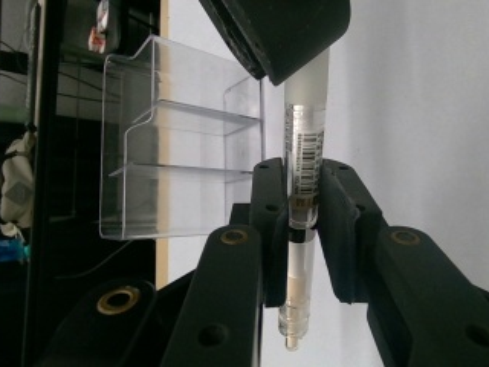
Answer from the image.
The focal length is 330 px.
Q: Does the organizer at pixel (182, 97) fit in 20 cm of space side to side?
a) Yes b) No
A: a
